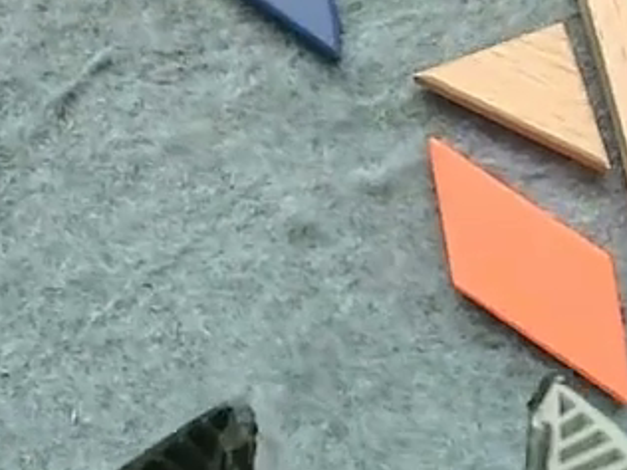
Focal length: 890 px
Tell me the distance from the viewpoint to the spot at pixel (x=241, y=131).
~22.0 centimeters
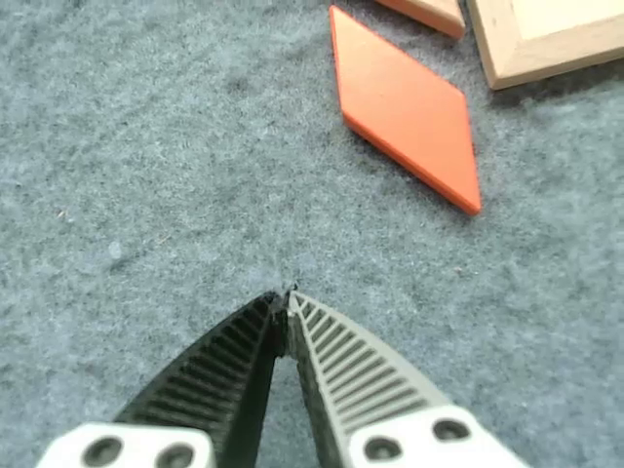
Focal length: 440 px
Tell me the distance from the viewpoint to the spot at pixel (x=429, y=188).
~13.3 centimeters
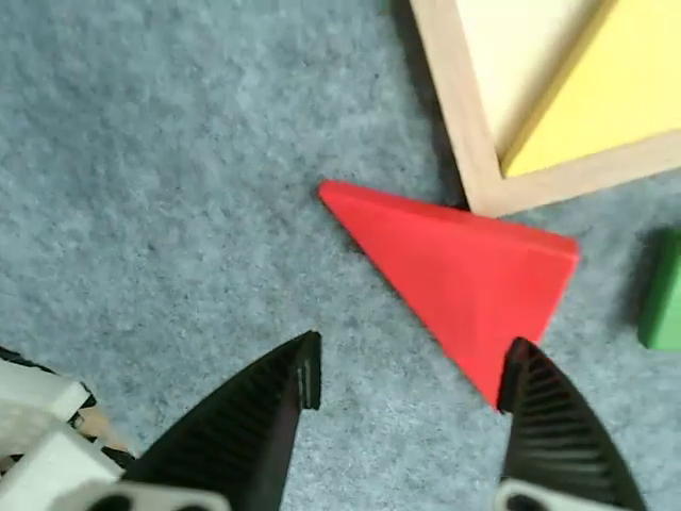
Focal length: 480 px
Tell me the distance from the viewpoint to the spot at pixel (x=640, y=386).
~15.5 centimeters
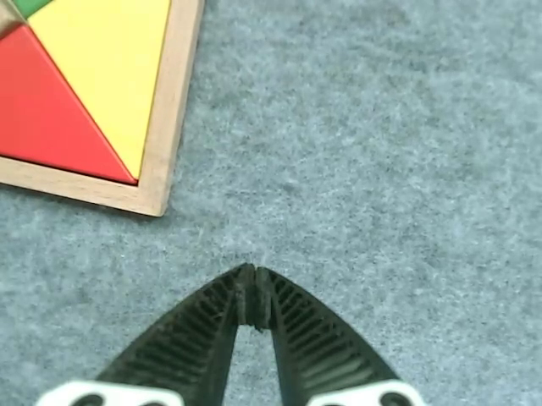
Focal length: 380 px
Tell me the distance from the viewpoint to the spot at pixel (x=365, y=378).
~8.1 centimeters
